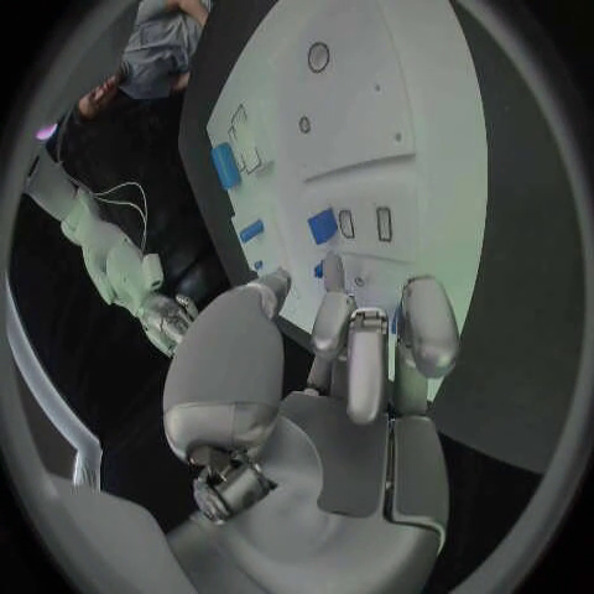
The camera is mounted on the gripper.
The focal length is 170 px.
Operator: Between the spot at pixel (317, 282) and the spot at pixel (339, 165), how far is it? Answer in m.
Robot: 0.140 m
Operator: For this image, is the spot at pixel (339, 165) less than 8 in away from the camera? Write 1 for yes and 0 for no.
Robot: 1
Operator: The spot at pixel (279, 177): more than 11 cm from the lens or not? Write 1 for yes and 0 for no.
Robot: 1
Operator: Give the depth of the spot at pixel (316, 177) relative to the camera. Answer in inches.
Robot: 6.1 in
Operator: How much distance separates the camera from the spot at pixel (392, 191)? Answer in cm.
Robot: 10.7 cm
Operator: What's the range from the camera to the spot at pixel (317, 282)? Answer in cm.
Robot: 24.4 cm
